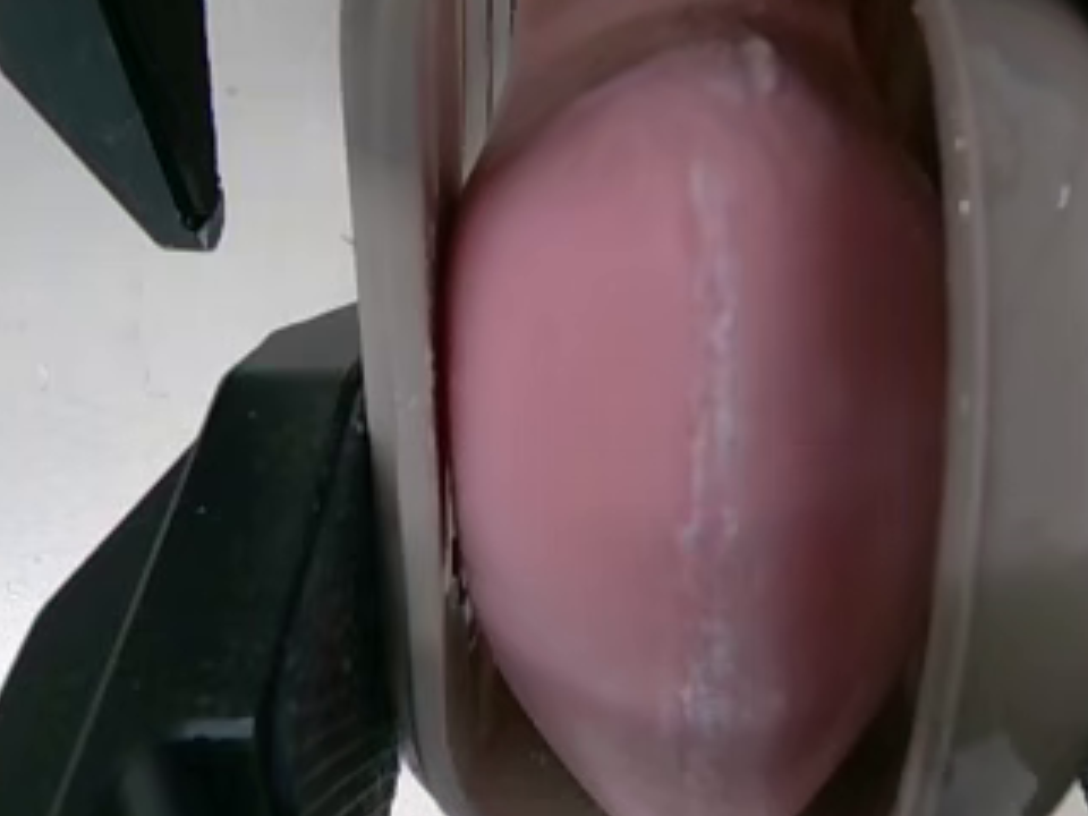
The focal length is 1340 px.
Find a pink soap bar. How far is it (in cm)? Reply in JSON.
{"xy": [698, 246], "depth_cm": 5.6}
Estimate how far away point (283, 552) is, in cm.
6.1
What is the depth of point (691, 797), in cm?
6.2
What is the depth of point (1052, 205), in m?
0.060
